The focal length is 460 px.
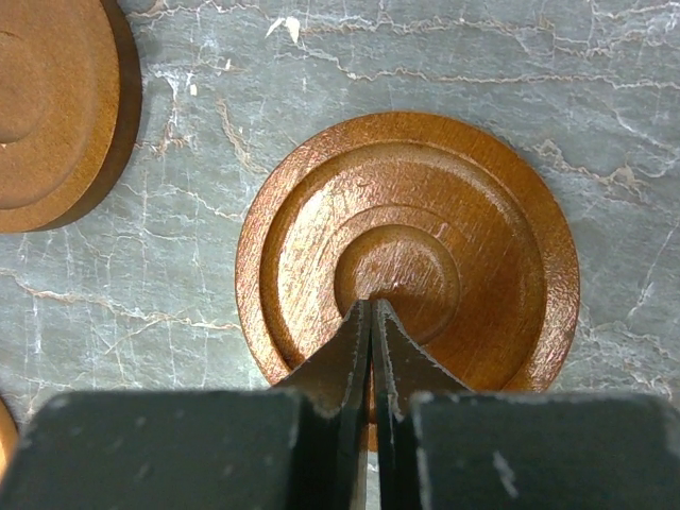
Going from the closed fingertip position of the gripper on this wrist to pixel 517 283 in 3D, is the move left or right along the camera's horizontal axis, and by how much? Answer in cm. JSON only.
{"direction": "right", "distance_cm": 4.3}

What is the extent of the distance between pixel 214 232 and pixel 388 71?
8.3cm

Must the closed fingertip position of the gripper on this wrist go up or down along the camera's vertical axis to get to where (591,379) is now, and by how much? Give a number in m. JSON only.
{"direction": "down", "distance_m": 0.022}

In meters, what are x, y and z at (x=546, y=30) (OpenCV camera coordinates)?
(0.062, -0.068, 0.133)

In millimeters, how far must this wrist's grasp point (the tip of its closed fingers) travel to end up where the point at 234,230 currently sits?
59

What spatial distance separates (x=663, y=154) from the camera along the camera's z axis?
0.127 metres

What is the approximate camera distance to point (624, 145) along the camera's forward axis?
0.427ft

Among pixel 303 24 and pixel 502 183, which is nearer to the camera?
pixel 502 183

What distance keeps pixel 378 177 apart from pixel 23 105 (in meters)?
0.138

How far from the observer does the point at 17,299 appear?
0.656 ft

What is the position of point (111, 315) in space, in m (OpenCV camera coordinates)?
(-0.090, 0.024, 0.187)

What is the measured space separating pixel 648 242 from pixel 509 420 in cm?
12.9

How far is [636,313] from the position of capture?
13.3cm

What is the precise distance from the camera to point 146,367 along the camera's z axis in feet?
0.609

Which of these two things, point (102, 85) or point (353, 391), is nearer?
point (353, 391)

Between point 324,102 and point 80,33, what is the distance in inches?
3.57

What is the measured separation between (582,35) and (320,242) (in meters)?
0.102

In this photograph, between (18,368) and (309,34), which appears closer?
(309,34)

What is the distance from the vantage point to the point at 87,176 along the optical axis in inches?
6.77

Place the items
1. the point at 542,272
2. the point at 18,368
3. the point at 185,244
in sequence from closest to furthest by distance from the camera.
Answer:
the point at 542,272
the point at 185,244
the point at 18,368

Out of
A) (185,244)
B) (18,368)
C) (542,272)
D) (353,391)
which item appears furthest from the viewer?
(18,368)

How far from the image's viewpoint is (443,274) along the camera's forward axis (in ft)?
0.465

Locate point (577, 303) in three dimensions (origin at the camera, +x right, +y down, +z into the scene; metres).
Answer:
(0.069, 0.014, 0.128)

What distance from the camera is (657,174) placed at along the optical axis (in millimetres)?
128

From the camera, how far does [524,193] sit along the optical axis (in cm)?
13.0

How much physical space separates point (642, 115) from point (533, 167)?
0.034 m

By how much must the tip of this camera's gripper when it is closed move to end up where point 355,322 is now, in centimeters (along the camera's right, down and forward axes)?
(-0.7, 0.0, -3.0)
